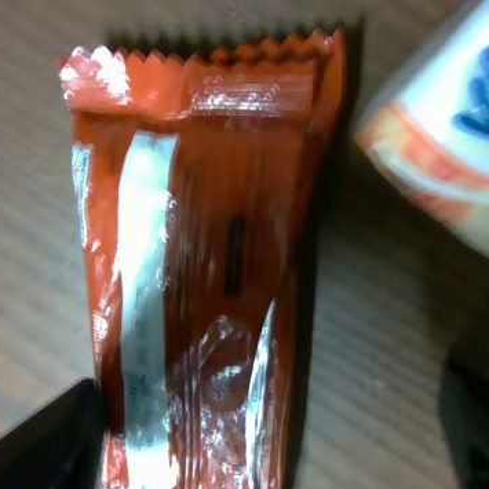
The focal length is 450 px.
the orange-red glossy packet vertical displacement from end effector boresight, wrist camera (inches) = up by 2.3
lateral gap from the jaws to the orange-red glossy packet (inches) = left by 0.4
distance camera to the orange-red glossy packet (inches) = 3.0
